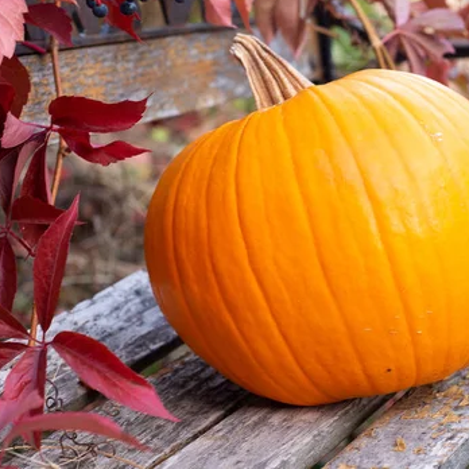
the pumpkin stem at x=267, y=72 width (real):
3.1 cm
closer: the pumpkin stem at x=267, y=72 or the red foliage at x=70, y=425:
The red foliage
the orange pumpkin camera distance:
88.3 cm
